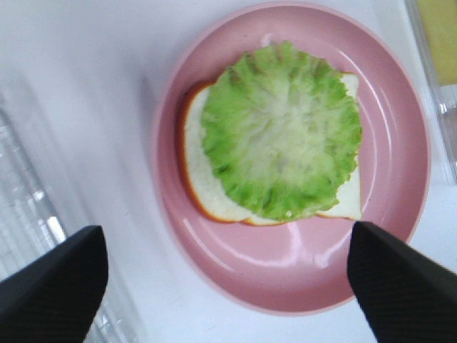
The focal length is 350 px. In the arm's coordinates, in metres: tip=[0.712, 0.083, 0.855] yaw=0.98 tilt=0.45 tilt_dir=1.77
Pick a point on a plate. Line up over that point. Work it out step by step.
Plate: at (286, 268)
Spot straight below the gripper: (170, 199)
Offset right in the image ≈ 0.089 m
Offset up in the image ≈ -0.057 m
Image right, in the arm's axes = (cos(yaw), sin(yaw)) = (cos(0.98), sin(0.98)) = (0.557, 0.830)
Image up, in the arm's axes = (-sin(yaw), cos(yaw)) = (-0.830, 0.557)
Move = offset right × image right + offset up × image up = 0.089 × (0.557, 0.830) + (-0.057) × (-0.830, 0.557) = (0.097, 0.042) m
Goal = tip + move = (0.712, 0.083) + (0.097, 0.042) = (0.809, 0.125) m
Distance to move = √(0.097² + 0.042²) = 0.106 m
Lined up to begin with (within 0.02 m)? 0.106 ≥ 0.02, so no
